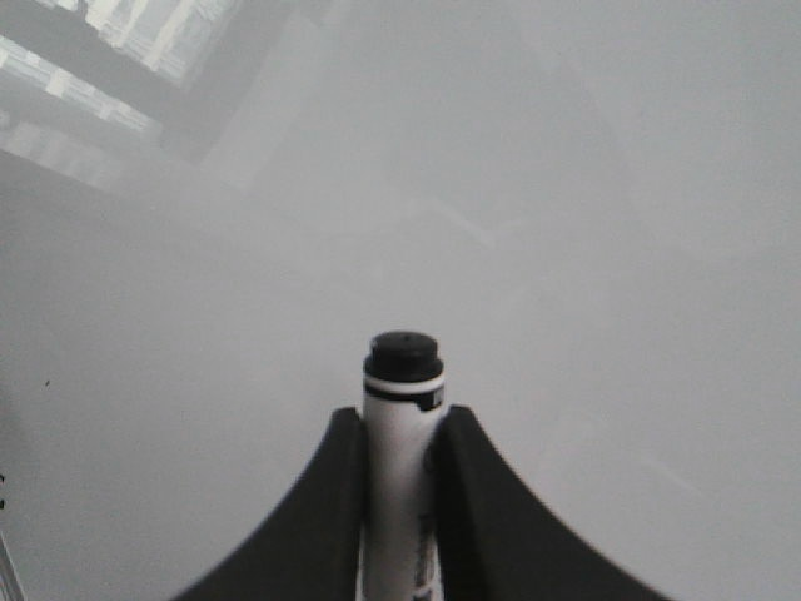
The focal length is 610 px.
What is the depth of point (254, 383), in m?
0.224
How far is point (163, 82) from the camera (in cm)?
29.6
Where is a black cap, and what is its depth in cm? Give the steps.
Pixel: (402, 356)
Endpoints: (368, 356), (437, 356)
Size in pixels = 437 - 368 = 69 px
Actual size: about 1.3 cm
Distance from the camera = focal length * actual size / size in pixels = 610 * 1.3 / 69 = 11.5 cm
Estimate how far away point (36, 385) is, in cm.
28.3
